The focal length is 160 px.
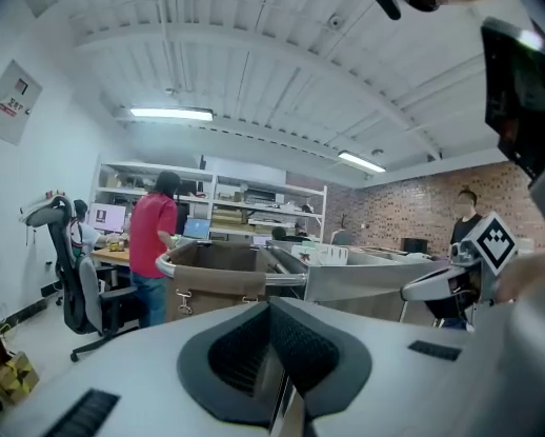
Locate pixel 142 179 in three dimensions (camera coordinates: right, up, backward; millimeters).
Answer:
(-2568, 790, -2584)

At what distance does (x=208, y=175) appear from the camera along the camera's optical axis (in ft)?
7.493

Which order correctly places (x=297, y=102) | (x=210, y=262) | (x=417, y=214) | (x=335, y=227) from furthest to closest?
(x=335, y=227) > (x=417, y=214) > (x=297, y=102) > (x=210, y=262)

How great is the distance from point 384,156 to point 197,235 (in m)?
3.849

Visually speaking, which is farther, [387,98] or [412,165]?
[412,165]

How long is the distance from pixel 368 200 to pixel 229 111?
372.3 centimetres

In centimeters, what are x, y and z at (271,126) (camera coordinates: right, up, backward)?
(-0.5, 162.7, -260.6)

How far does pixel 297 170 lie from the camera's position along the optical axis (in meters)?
3.401

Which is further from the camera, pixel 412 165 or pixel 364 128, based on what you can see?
pixel 412 165

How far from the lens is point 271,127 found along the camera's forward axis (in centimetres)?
263.7

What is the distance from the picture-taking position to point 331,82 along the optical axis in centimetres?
150.8

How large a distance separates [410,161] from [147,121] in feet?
17.368

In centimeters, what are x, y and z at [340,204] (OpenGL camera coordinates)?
(212.8, 43.6, -477.6)

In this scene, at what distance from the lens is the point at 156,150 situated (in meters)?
2.697

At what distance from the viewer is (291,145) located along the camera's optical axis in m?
2.841

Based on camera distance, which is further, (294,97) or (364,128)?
(364,128)

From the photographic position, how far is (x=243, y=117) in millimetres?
2375

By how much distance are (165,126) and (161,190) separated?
96.01 inches

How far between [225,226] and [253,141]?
6.151ft

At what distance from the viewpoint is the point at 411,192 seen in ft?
8.786

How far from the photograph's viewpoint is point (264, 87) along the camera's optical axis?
172.6 cm

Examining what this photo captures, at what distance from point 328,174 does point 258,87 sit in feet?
8.294

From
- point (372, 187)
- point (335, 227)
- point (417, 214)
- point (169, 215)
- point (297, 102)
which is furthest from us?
point (335, 227)
